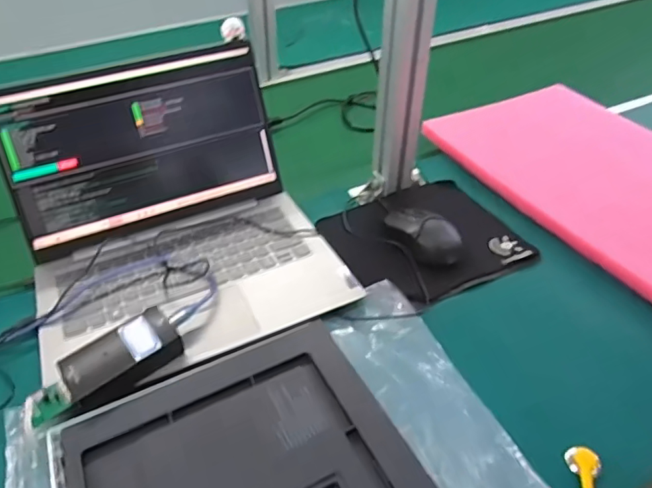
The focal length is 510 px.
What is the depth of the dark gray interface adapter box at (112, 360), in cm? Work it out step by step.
Endpoints: (66, 391), (176, 327)
Actual span ≈ 11.5 cm
Span in the image = sqrt((176 - 66)^2 + (391 - 327)^2) = 127 px
Distance = focal length * actual span / span in the image = 510 * 11.5 / 127 = 46.2 cm
